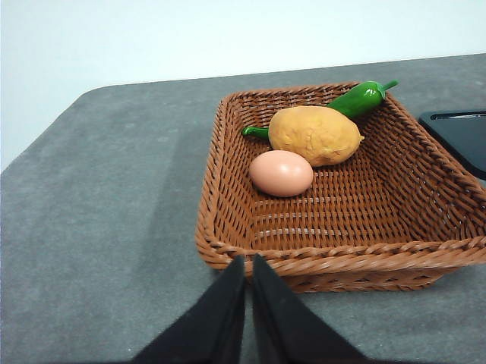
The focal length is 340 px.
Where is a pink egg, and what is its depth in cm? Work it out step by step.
Location: (281, 174)
Opposite edges: (249, 173), (313, 173)
Apparent size = 313 - 249 = 64 px
True size ≈ 5.9 cm
Depth = focal length * true size / apparent size = 340 * 5.9 / 64 = 31.3 cm
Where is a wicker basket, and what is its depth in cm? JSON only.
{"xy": [389, 219], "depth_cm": 29.5}
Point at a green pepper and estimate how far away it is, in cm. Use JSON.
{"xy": [365, 96], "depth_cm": 37.6}
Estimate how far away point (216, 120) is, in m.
0.37
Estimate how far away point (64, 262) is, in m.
0.29
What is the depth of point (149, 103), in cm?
60.5
